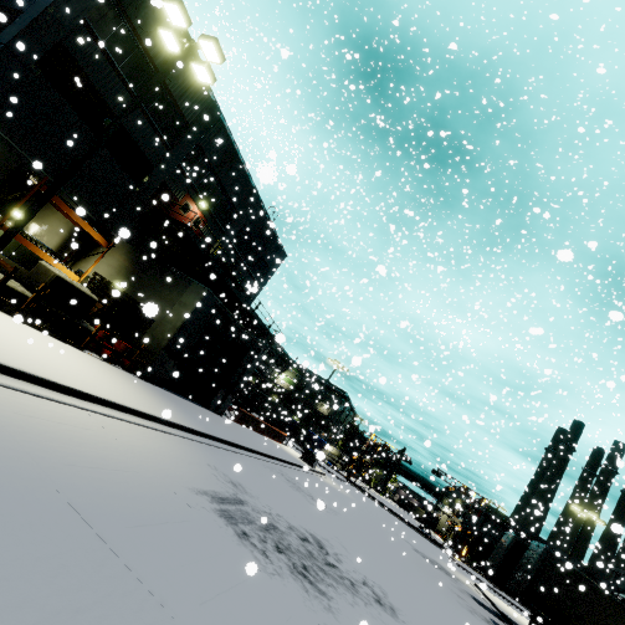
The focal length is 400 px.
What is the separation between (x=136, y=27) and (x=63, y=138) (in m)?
6.13

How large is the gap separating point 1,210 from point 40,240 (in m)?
2.15

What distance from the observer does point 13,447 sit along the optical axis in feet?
16.7

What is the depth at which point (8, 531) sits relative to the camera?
3.62m

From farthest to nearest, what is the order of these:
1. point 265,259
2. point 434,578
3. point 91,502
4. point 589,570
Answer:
point 589,570 → point 265,259 → point 434,578 → point 91,502

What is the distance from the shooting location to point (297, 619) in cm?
589

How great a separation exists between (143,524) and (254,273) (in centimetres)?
3130

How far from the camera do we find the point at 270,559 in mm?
7507

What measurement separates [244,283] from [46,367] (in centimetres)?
2660

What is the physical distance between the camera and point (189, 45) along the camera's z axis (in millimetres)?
12348

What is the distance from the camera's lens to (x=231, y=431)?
67.5 ft

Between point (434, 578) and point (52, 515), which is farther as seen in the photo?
point (434, 578)

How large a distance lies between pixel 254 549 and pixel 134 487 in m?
2.62

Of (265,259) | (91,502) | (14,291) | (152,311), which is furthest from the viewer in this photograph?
(265,259)

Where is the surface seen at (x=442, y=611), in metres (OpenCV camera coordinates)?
(4.59, 10.64, 13.94)

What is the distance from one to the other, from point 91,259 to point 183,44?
12409 millimetres

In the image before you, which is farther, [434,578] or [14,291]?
[434,578]

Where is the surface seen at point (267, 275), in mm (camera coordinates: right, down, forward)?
(-4311, -3439, 37377)

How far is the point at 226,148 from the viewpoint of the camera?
26424 mm

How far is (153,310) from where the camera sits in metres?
3.15

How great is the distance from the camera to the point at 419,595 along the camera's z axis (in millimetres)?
13869

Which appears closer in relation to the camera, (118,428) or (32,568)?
(32,568)

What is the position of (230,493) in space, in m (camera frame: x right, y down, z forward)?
(-2.15, 4.71, 10.10)
